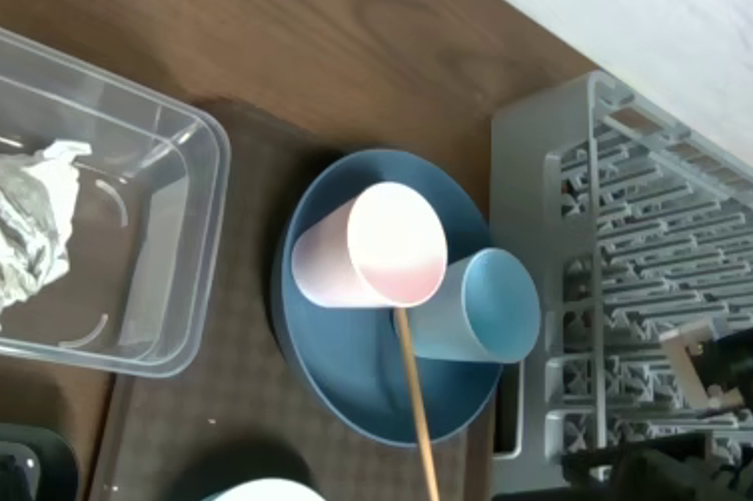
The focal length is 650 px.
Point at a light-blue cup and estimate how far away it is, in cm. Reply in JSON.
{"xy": [478, 322], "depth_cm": 45.2}
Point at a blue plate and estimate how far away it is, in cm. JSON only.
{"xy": [340, 346], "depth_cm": 45.8}
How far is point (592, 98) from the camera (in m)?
0.524
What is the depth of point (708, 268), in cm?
61.8
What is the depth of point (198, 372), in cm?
39.7
